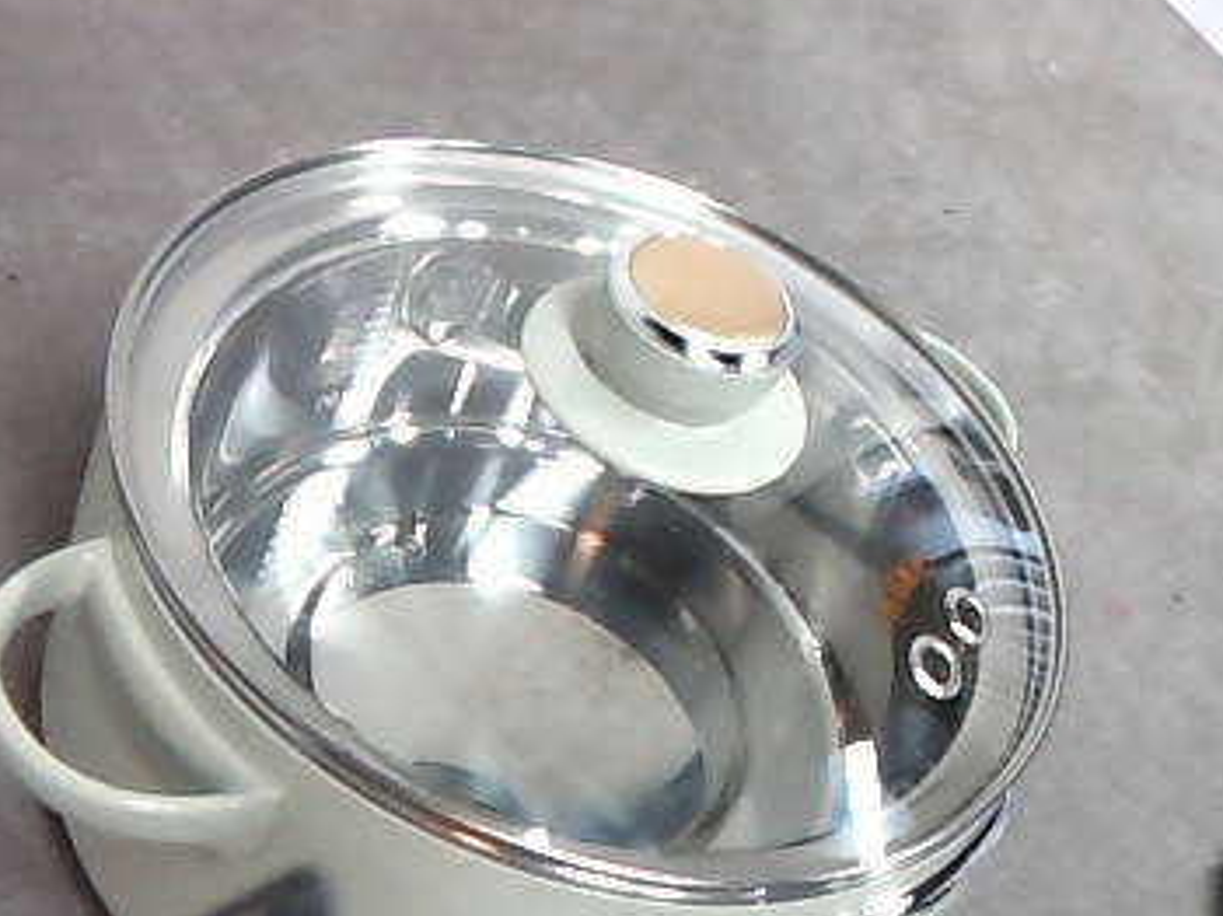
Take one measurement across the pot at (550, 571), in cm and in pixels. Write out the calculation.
True span ≈ 21.2 cm
Edge pixels: (96, 446), (973, 856)
Apparent span = √((973 - 96)² + (856 - 446)²) = 968 px
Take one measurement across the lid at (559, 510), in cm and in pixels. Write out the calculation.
True span ≈ 23.4 cm
Edge pixels: (149, 267), (1012, 778)
Apparent span = √((1012 - 149)² + (778 - 267)²) = 1003 px
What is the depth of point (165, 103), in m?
0.618
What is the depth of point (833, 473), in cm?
47.5
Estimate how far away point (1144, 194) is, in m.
0.900
